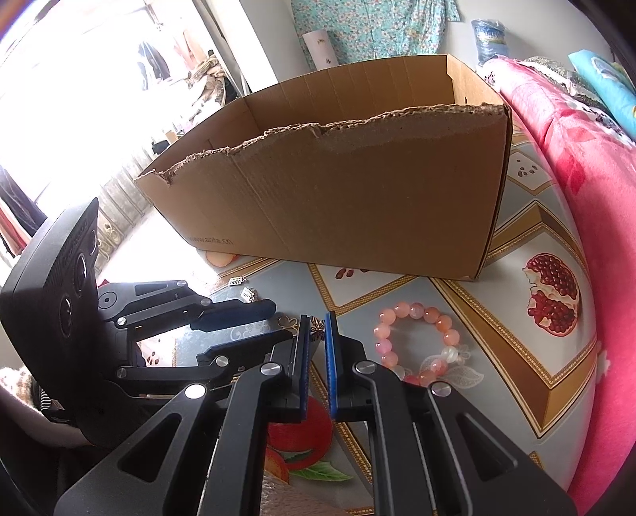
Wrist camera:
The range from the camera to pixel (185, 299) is 5.8in.
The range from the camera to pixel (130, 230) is 74.0in.
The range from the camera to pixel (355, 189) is 4.4in.
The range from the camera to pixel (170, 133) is 52.5in.
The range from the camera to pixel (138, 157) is 70.2in.
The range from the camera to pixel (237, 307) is 6.1in.
